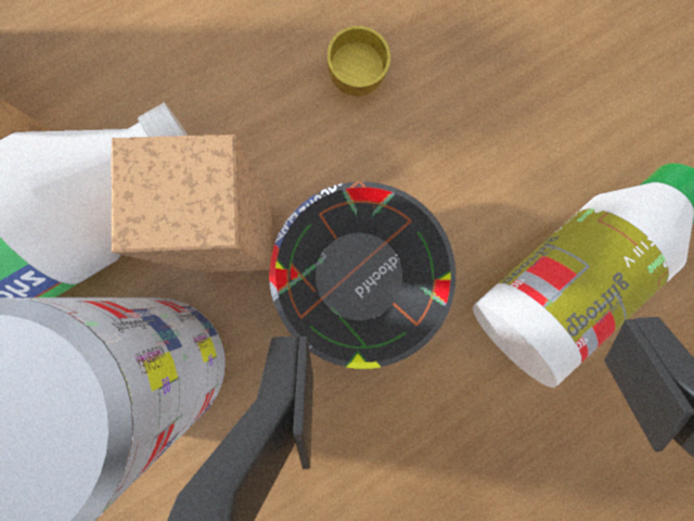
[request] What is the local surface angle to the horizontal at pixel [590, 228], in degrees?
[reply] 53 deg.
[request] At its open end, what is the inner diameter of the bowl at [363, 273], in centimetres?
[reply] 8.0 cm.
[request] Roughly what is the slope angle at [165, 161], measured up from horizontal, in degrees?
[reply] 0 deg.
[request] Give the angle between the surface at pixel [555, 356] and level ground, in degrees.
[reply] 17 deg.
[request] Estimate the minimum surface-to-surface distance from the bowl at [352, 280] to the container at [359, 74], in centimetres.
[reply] 5.6 cm.
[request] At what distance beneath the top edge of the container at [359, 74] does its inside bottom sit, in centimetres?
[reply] 1.1 cm.
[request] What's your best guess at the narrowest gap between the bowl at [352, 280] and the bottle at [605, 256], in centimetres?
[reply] 1.4 cm.
